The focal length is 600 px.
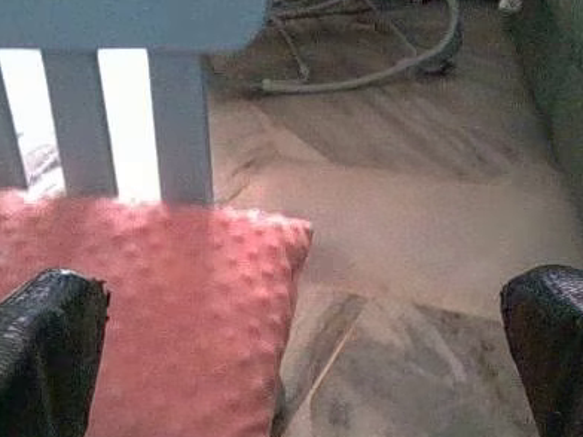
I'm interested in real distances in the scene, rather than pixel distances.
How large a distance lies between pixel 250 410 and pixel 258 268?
11.5 cm

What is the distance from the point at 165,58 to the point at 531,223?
0.715 metres

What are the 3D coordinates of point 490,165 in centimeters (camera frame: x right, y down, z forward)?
(35.8, -9.3, 111.4)

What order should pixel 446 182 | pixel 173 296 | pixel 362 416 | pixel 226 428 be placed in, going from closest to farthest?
pixel 226 428 → pixel 173 296 → pixel 362 416 → pixel 446 182

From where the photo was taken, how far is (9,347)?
68mm

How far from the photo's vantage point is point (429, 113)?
1257 millimetres

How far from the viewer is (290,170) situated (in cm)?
112.4

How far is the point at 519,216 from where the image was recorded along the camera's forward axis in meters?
1.003

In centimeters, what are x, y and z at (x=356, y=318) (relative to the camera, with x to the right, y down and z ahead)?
(9.3, 14.5, 86.2)

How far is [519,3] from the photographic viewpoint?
1.116 m

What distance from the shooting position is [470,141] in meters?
1.176

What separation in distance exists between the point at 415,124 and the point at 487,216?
0.978ft

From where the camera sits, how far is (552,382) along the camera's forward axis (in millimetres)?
87

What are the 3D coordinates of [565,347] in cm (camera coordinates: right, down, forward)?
(3.7, 1.8, 8.3)

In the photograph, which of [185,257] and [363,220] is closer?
[185,257]

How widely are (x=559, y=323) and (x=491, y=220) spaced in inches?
37.79

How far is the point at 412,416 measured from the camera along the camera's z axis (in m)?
0.748

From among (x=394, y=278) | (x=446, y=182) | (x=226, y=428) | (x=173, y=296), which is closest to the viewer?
(x=226, y=428)

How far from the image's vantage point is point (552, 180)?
107.0 centimetres

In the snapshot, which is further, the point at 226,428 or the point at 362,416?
the point at 362,416

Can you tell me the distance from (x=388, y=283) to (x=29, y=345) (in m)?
0.862

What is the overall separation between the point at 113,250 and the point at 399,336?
1.700 feet

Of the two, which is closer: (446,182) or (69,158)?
(69,158)
